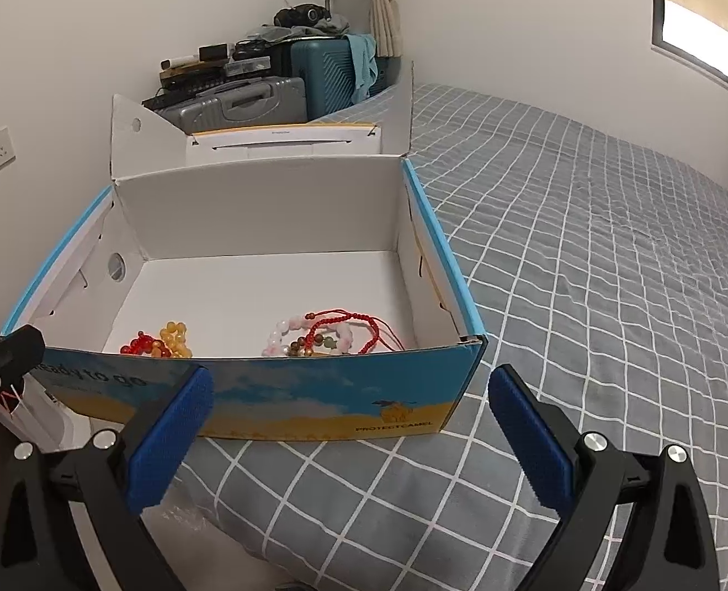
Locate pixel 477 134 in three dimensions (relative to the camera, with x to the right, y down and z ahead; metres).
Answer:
(0.326, -0.452, 0.849)

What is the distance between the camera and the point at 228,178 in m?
0.32

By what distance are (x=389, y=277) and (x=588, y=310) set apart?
0.783ft

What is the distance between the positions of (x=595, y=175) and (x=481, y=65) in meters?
0.63

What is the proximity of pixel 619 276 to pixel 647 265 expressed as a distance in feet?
0.35

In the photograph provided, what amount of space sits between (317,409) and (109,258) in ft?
0.96

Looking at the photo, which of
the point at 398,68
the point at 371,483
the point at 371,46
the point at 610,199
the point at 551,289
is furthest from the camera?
the point at 398,68

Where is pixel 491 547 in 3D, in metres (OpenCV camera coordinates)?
(0.086, 0.171, 0.170)

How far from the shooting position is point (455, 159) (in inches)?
27.16

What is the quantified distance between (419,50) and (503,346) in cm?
126.1

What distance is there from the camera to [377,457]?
0.742 ft

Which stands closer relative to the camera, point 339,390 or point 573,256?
point 339,390

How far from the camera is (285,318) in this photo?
31.8 centimetres

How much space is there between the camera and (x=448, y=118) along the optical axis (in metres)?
0.92

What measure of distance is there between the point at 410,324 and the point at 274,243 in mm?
181

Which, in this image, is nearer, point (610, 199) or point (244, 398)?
point (244, 398)

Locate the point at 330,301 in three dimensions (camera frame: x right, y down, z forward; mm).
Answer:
(-33, 6, 338)

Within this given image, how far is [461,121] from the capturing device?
903 mm

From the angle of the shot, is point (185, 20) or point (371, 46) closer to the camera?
point (185, 20)

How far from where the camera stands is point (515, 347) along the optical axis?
296mm

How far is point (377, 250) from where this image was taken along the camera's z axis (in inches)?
15.62

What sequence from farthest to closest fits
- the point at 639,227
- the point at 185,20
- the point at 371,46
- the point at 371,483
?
the point at 371,46 → the point at 185,20 → the point at 639,227 → the point at 371,483

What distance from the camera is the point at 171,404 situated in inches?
3.10
